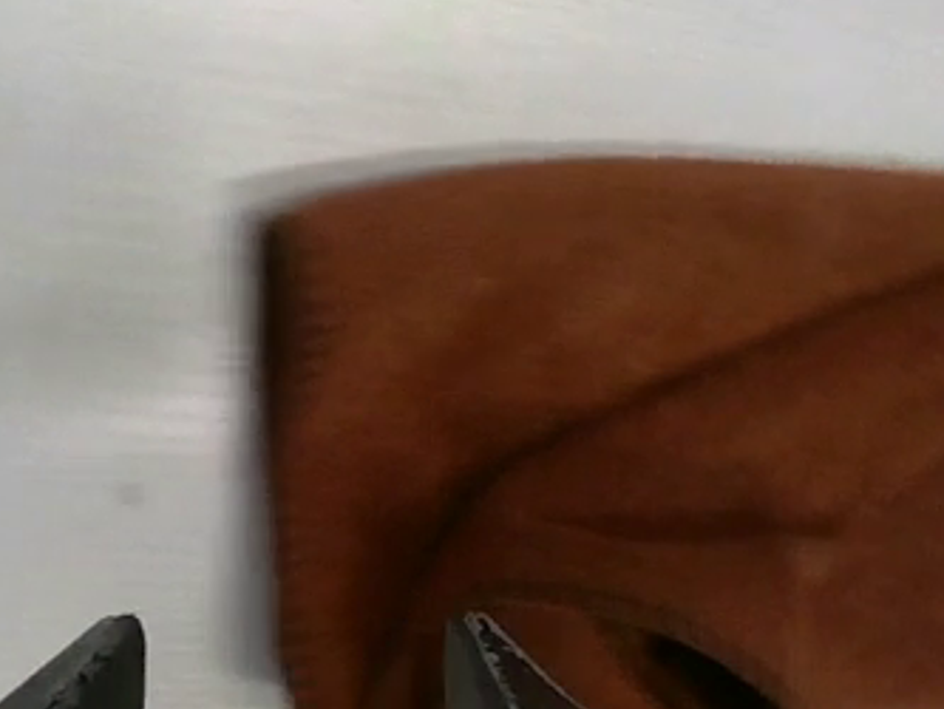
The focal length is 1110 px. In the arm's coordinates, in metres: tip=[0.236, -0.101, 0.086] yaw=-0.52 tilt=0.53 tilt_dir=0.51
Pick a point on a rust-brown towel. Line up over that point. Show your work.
Rust-brown towel: pixel (789, 449)
Going straight down, the gripper lands at: (197, 428)
Gap right in the image ~ 0.131 m
Gap up in the image ~ -0.015 m
Image right, in the arm's axes = (cos(yaw), sin(yaw)) = (cos(-0.52), sin(-0.52)) = (0.868, -0.497)
Image up, in the arm's axes = (-sin(yaw), cos(yaw)) = (0.497, 0.868)
Move = gap right * image right + gap up * image up = 0.131 * (0.868, -0.497) + (-0.015) * (0.497, 0.868) = (0.106, -0.078) m
Goal = tip + move = (0.236, -0.101) + (0.106, -0.078) = (0.342, -0.179) m
Length of the move = sqrt(0.106**2 + (-0.078)**2) = 0.132 m
Lined up to begin with (within 0.02 m)? 0.132 >= 0.02, so no
